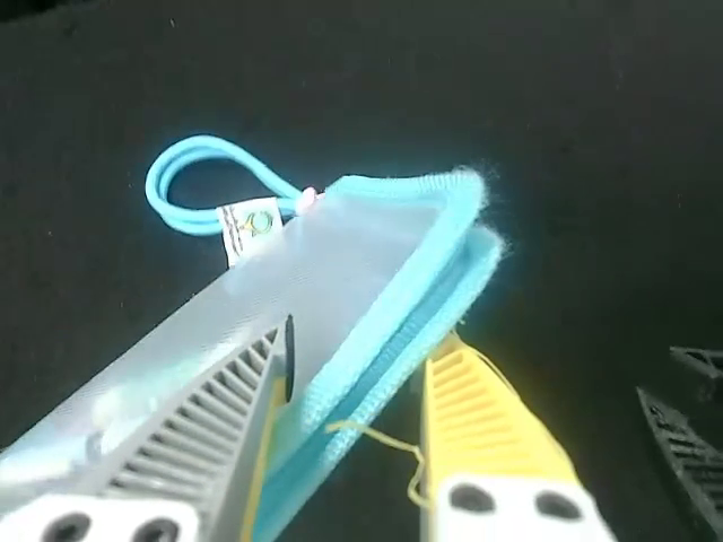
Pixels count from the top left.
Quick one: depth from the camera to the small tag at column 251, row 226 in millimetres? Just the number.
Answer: 257
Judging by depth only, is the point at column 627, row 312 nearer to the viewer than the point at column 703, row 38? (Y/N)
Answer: Y
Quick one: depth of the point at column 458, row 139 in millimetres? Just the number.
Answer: 305
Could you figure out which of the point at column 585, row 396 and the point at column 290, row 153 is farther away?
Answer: point at column 290, row 153
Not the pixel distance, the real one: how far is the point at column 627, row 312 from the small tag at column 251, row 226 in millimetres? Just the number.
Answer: 193
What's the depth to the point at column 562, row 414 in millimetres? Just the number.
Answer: 234
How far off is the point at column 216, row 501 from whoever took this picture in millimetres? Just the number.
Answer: 77
